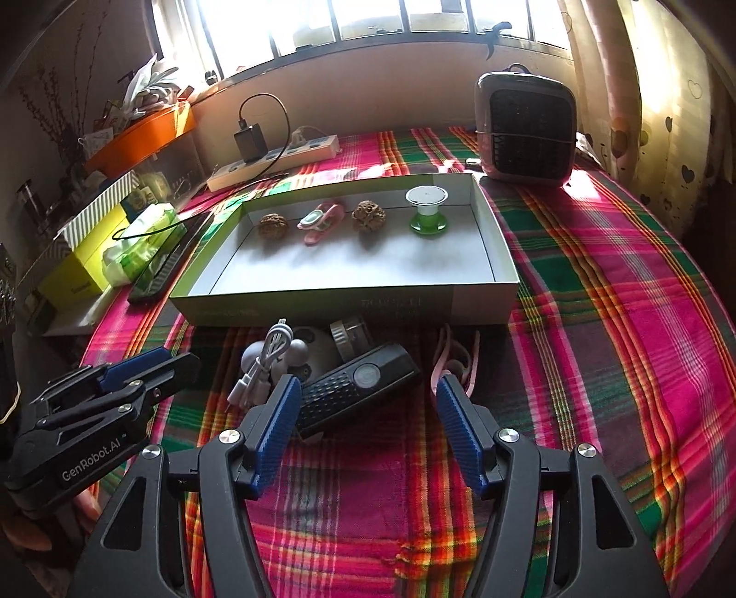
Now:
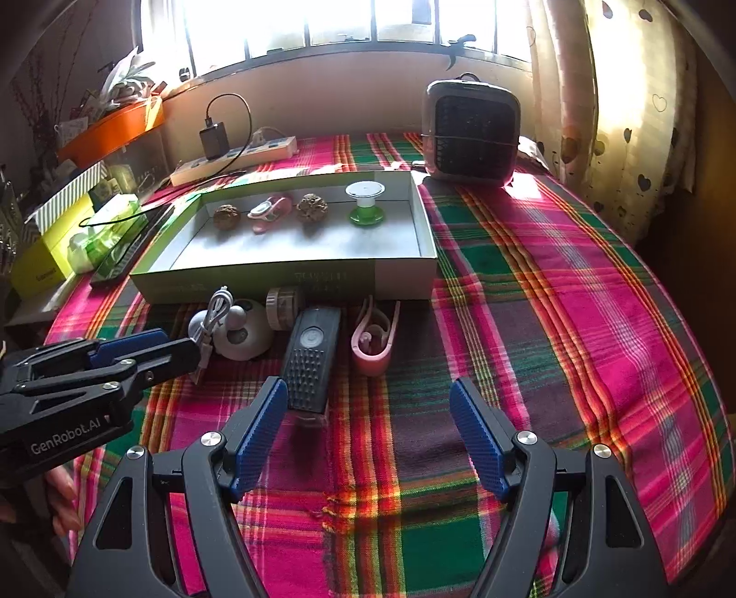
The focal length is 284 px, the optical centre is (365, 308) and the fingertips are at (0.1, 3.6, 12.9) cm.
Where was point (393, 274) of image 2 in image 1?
[471, 301]
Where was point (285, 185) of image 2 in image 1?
[335, 190]
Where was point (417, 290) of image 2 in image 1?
[495, 315]
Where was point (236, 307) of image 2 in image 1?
[297, 340]
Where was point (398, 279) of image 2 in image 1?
[477, 306]
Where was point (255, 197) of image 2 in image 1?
[302, 203]
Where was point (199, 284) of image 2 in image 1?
[250, 310]
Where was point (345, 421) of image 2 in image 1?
[422, 466]
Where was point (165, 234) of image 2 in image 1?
[205, 249]
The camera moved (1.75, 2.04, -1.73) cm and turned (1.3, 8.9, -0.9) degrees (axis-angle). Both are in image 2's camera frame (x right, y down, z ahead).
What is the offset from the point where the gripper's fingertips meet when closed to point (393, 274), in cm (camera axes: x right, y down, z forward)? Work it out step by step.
Same point in image 1: (471, 301)
Lens distortion: small
Without the rotation = (471, 301) rotated by (-1.3, -8.9, 0.9) degrees = (423, 309)
Shift in y = 309 - 274 = 35 px
Pixels from centre = 309 - 308 = 1 px
Depth = (focal length * move down - pixels from centre * move ahead) / shift = (284 * 2.04 - 1 * (-1.73)) / 35 = (579.36 - (-1.73)) / 35 = 581.09 / 35 = 16.6 cm
Right of the camera = (x - centre x) * depth / focal length = (393 - 365) * 16.6 / 284 = 1.6 cm
Down from the camera = (y - centre y) * depth / focal length = (274 - 308) * 16.6 / 284 = -2.0 cm
From the fingertips = (right, down, depth) - fingertips = (1.6, -2.0, 16.6) - (0.1, 3.6, 12.9) = (1.5, -5.6, 3.7) cm
If I closed now, would that point be between the fingertips? no
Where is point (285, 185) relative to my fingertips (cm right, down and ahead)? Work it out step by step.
Same point in image 1: (335, 190)
Lens distortion: small
Without the rotation = (335, 190) rotated by (-1.3, -8.9, 0.9) degrees = (292, 193)
Shift in y = 193 - 185 = 8 px, too small to triangulate
Depth by eye: about 26.8 cm
Right of the camera: about -8.4 cm
Down from the camera: about -12.9 cm
From the fingertips = (right, down, depth) - fingertips = (-8.4, -12.9, 26.8) - (0.1, 3.6, 12.9) = (-8.5, -16.5, 13.9) cm
If I closed now, would that point be between the fingertips? no
